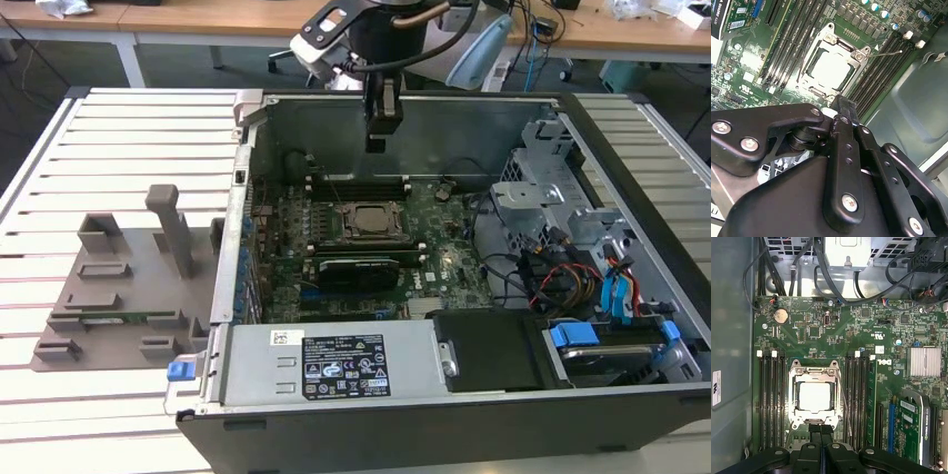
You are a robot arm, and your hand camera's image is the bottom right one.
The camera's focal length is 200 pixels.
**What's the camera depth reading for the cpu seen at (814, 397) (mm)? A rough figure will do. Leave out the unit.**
283

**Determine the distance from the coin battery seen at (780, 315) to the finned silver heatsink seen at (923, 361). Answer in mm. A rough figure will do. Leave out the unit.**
217

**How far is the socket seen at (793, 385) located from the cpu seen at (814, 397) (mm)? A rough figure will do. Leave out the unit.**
35

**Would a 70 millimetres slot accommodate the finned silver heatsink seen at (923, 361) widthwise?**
yep

